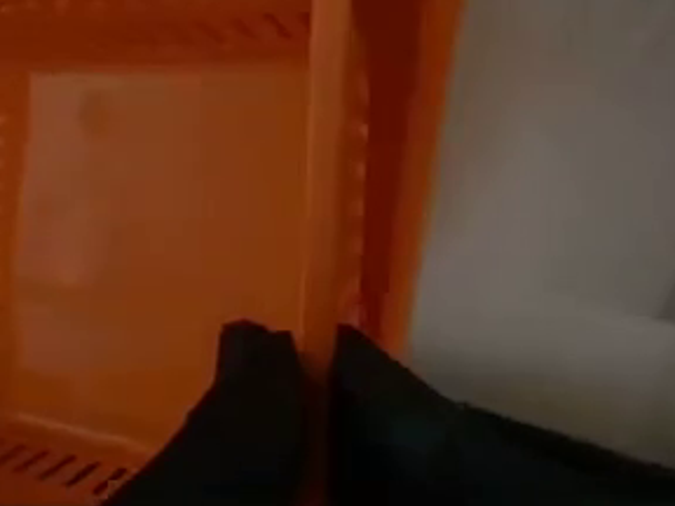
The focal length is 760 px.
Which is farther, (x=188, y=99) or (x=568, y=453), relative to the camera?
(x=568, y=453)

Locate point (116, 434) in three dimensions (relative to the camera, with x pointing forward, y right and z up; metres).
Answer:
(0.188, -0.056, -0.046)

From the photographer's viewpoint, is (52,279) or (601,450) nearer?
(52,279)

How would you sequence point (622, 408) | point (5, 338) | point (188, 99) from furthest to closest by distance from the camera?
1. point (622, 408)
2. point (5, 338)
3. point (188, 99)

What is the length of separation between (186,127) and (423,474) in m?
0.122

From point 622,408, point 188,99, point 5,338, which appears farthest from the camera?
point 622,408

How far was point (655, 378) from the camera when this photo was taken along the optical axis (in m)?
0.221

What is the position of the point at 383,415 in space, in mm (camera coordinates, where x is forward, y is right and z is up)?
(77, 4, -16)

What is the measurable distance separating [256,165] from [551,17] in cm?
8.1

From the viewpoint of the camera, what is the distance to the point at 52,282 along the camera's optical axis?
0.189 meters

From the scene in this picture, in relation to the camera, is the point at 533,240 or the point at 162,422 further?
the point at 533,240

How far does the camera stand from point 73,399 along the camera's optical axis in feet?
0.626

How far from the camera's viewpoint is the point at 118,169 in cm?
17.9

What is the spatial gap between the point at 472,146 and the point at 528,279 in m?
0.041

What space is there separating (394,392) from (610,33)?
13.6 centimetres

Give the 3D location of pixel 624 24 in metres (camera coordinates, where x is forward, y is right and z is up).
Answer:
(0.185, 0.066, 0.054)

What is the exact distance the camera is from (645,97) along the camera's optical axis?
7.51 inches

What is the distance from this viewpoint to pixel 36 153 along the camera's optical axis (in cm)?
18.5

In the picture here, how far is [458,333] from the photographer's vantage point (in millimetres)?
231

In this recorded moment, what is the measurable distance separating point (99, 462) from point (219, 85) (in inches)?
3.82

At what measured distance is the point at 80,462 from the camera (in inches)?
7.32

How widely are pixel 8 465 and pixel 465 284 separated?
0.134 m

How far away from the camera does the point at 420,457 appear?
0.228 ft
